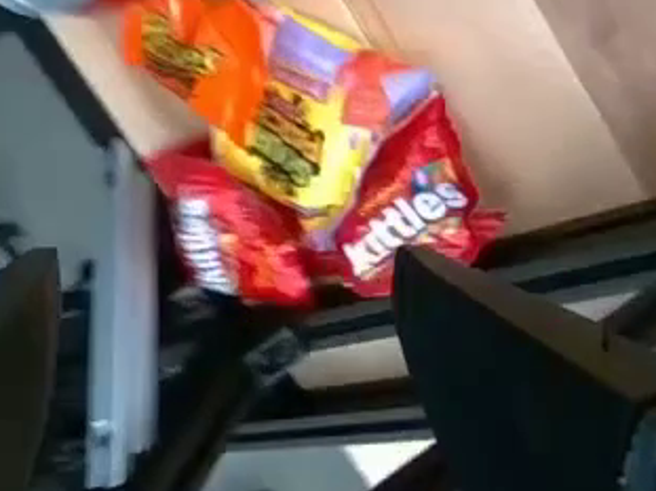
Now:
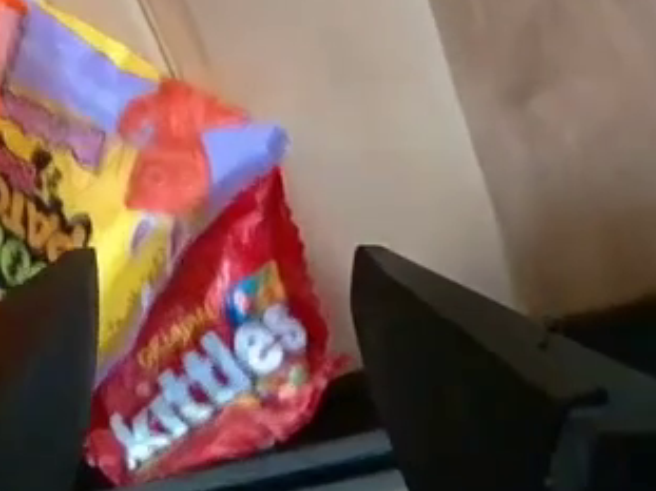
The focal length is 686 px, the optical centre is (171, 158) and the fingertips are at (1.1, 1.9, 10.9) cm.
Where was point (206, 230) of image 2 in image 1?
[393, 135]
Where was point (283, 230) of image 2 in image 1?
[448, 135]
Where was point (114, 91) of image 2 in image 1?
[332, 60]
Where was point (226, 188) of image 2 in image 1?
[400, 110]
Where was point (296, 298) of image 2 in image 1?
[462, 178]
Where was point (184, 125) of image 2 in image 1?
[371, 76]
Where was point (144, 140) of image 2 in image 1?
[349, 86]
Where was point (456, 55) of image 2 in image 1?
[549, 11]
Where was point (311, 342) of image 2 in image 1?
[469, 205]
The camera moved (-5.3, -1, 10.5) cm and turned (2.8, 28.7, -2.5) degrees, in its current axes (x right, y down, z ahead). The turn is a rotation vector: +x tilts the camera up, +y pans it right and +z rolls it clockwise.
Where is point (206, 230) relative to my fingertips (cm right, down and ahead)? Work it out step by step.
Match in image 1: (393, 135)
Lens distortion: small
Without the rotation = (393, 135) rotated by (-2.8, -28.7, 2.5) degrees = (41, 171)
Shift in x = 41 − 206 = -165 px
Pixels from centre = 41 − 171 = -130 px
Depth = (focal length × move right − pixels from centre × move ahead) / shift = (686 × (-5.3) − (-130) × 10.5) / (-165) = (-3635.8 − (-1365)) / (-165) = -2270.8 / (-165) = 13.8 cm
Right of the camera = (x − centre x) × depth / focal length = (206 − 171) × 13.8 / 686 = 0.7 cm
Down from the camera = (y − centre y) × depth / focal length = (230 − 158) × 13.8 / 686 = 1.4 cm
From the fingertips = (right, down, depth) − fingertips = (0.7, 1.4, 13.8) − (1.1, 1.9, 10.9) = (-0.4, -0.5, 2.9) cm
Would closing now pinch that exact spot? no
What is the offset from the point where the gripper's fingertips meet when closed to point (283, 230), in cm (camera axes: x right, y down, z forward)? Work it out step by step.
Match in image 1: (448, 135)
Lens distortion: small
Without the rotation = (448, 135) rotated by (-2.8, -28.7, 2.5) degrees = (90, 174)
Shift in x = 90 − 283 = -193 px
Pixels from centre = 90 − 171 = -81 px
Depth = (focal length × move right − pixels from centre × move ahead) / shift = (686 × (-5.3) − (-81) × 10.5) / (-193) = (-3635.8 − (-850.5)) / (-193) = -2785.3 / (-193) = 14.4 cm
Right of the camera = (x − centre x) × depth / focal length = (283 − 171) × 14.4 / 686 = 2.4 cm
Down from the camera = (y − centre y) × depth / focal length = (230 − 158) × 14.4 / 686 = 1.5 cm
From the fingertips = (right, down, depth) − fingertips = (2.4, 1.5, 14.4) − (1.1, 1.9, 10.9) = (1.3, -0.4, 3.5) cm
Would closing now pinch that exact spot? no
